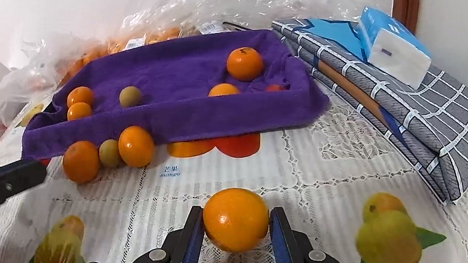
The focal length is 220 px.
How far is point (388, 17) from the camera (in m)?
0.241
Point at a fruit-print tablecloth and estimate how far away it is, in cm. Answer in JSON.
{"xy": [324, 164], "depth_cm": 16.6}
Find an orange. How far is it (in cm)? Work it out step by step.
Location: (235, 224)
Endpoints: (203, 220), (269, 220)
Size in pixels = 269 - 203 = 66 px
Physical size ~ 3.3 cm
Depth = focal length * physical size / size in pixels = 220 * 3.3 / 66 = 11.0 cm
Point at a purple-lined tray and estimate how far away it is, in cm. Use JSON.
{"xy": [175, 116], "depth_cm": 18.0}
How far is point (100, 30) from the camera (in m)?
0.416
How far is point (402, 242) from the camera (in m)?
0.111
